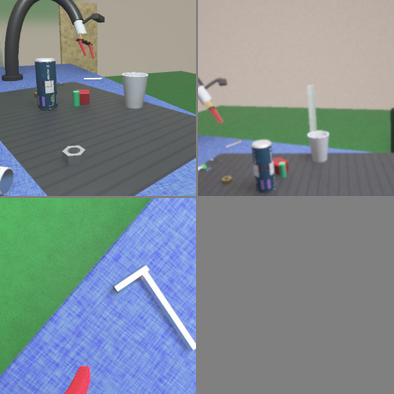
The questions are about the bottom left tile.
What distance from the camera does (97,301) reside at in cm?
25.3

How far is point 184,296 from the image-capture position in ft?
0.853

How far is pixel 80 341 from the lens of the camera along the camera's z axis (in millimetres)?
248

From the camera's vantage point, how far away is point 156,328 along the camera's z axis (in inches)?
10.02

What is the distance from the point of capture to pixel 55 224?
1.095 metres

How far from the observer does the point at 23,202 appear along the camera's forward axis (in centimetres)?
109.5

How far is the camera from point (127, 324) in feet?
0.830

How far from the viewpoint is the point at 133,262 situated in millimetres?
260

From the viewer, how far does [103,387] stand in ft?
0.804
